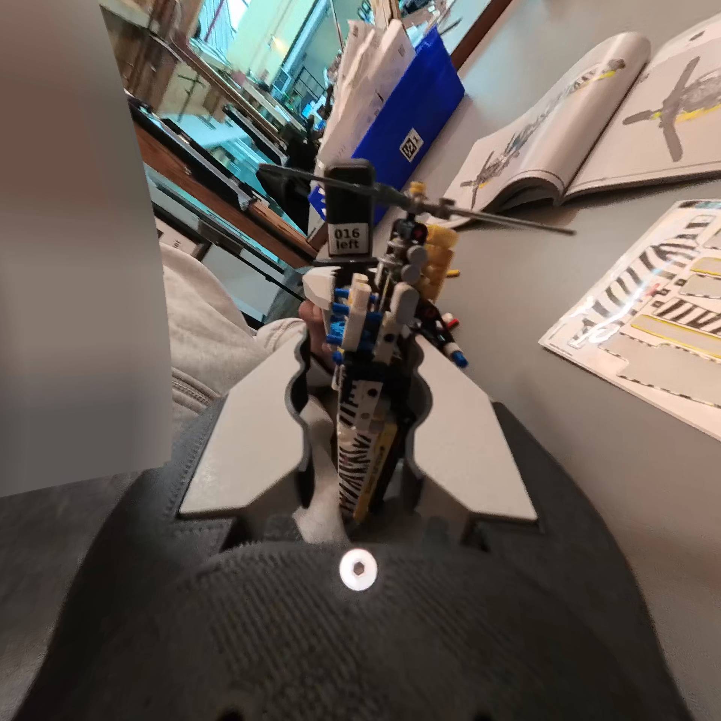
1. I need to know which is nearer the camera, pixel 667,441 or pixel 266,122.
pixel 667,441
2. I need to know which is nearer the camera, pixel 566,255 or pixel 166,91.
pixel 566,255
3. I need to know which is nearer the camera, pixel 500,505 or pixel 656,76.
pixel 500,505
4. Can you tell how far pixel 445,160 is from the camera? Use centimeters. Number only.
45.1
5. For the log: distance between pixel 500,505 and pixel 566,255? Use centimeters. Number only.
21.1
